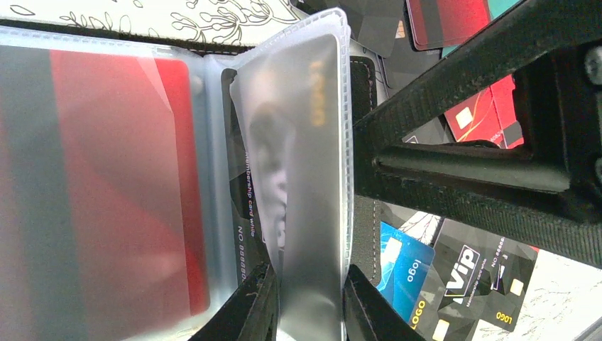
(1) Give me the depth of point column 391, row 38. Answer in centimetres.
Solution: 14.5
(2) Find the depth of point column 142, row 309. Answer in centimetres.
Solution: 10.5
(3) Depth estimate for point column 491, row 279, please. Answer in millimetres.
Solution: 178
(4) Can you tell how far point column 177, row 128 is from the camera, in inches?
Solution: 4.1
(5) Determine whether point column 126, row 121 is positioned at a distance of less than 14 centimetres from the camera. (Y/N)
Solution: Y
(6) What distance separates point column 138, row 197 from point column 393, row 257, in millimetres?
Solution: 115
